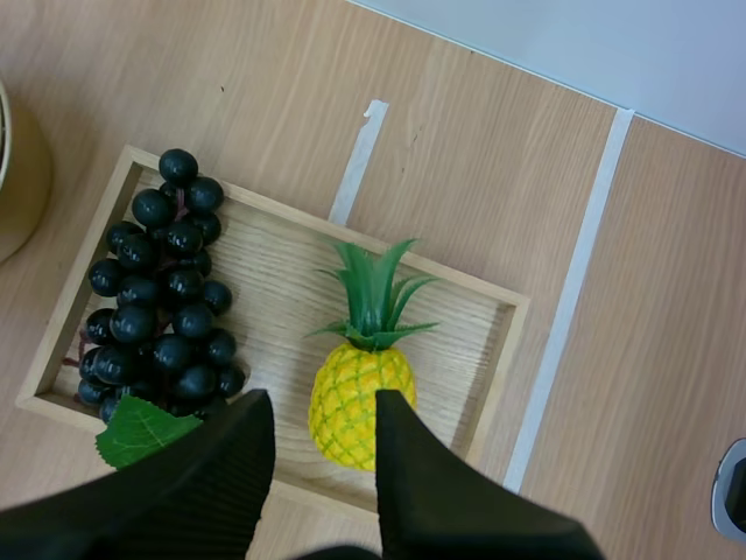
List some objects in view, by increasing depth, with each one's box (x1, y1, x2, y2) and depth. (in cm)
1. black grape bunch: [77, 149, 246, 422]; 22.6 cm
2. yellow toy pineapple: [309, 240, 436, 471]; 22.7 cm
3. beige round container: [0, 83, 52, 262]; 24.6 cm
4. wooden tray: [17, 147, 528, 513]; 28.2 cm

